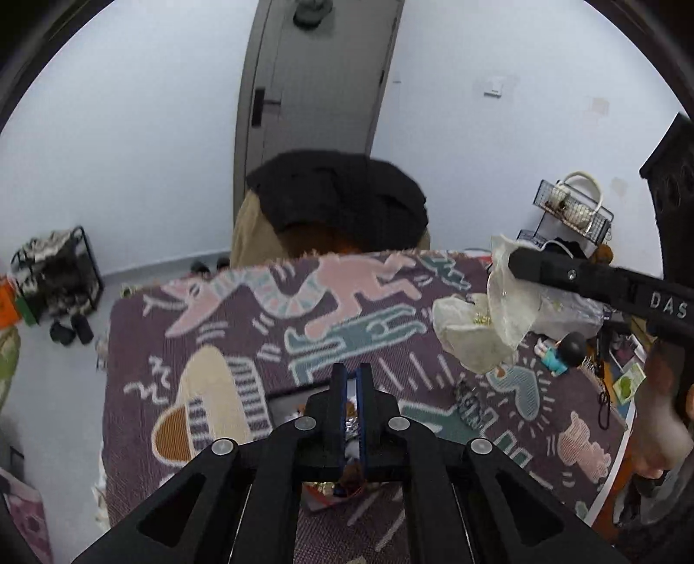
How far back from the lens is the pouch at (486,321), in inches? That's 5.5 in.
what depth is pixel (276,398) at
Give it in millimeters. Roughly 229 mm.
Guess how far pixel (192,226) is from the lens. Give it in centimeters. I'd estimate 141.3 cm.
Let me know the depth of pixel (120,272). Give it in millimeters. It's about 1279 mm away.
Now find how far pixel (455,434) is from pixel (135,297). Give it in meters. I get 0.498 m.
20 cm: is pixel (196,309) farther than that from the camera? yes
